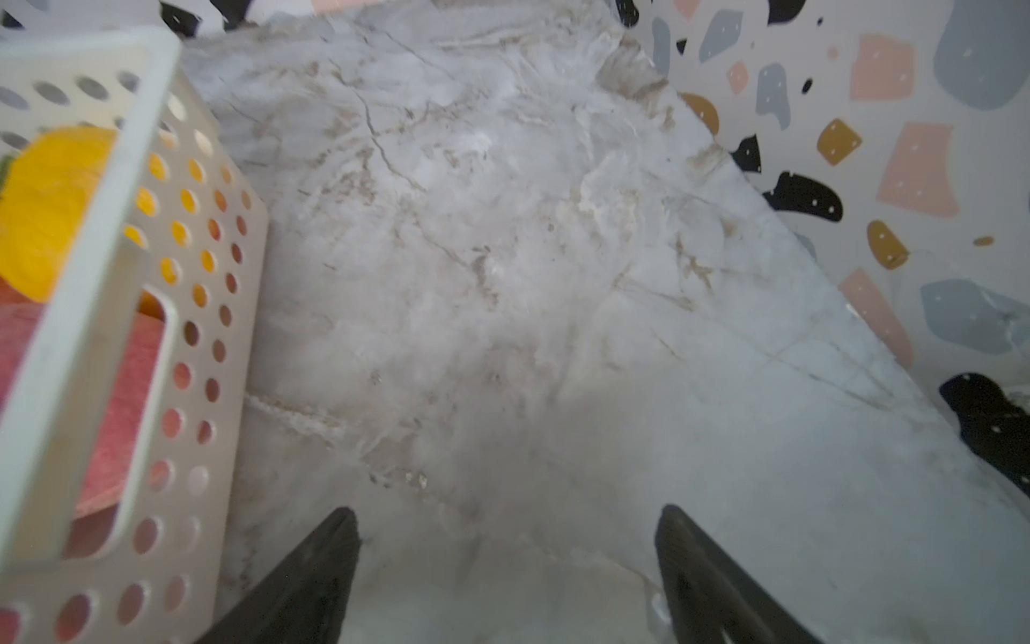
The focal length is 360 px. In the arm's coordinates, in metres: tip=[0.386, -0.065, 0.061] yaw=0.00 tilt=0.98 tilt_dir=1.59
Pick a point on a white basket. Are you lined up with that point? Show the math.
White basket: pixel (145, 99)
Spot straight below the gripper: (511, 529)
Offset right in the image ≈ -0.121 m
Offset up in the image ≈ 0.113 m
Image right, in the arm's axes = (cos(yaw), sin(yaw)) = (cos(0.00), sin(0.00)) = (1.000, 0.000)
Image up, in the arm's axes = (-sin(yaw), cos(yaw)) = (0.000, 1.000)
Move = offset right · image right + offset up · image up = -0.121 · (1.000, 0.000) + 0.113 · (0.000, 1.000) = (-0.121, 0.113) m
Goal = tip + move = (0.386, -0.065) + (-0.121, 0.113) = (0.265, 0.048) m
Length of the move = √((-0.121)² + 0.113²) = 0.166 m
Lined up (within 0.02 m)? 0.166 ≥ 0.02, so no
